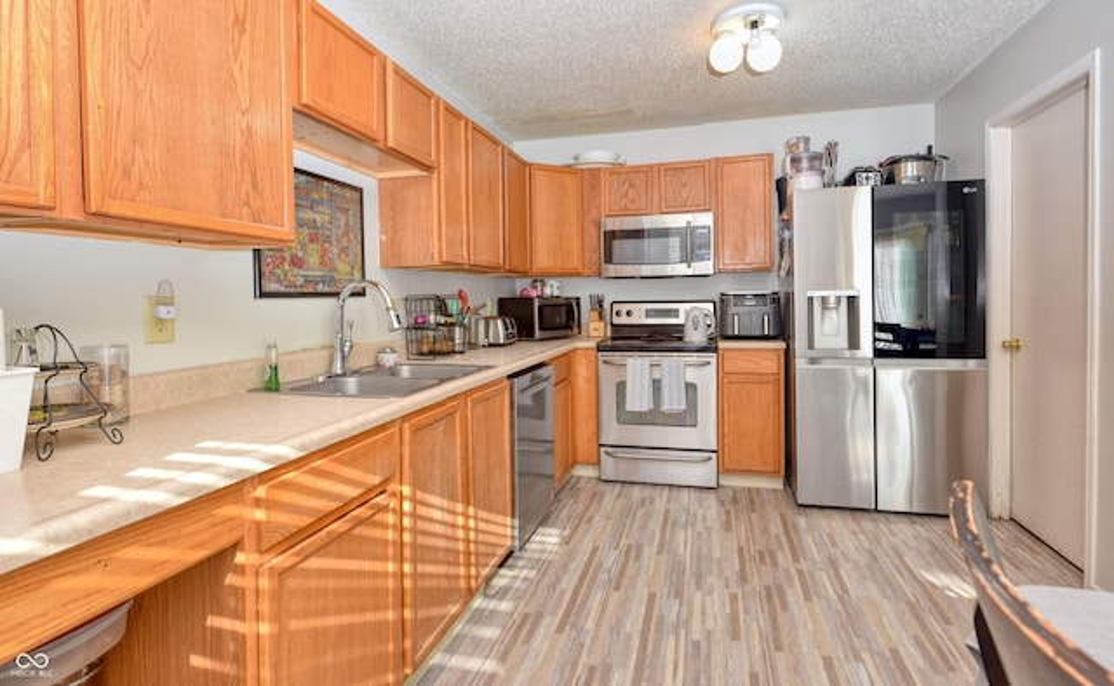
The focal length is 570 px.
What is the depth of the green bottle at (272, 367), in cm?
184.6
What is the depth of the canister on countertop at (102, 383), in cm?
119.9
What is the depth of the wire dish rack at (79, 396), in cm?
106.4
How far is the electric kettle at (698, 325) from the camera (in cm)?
366.8
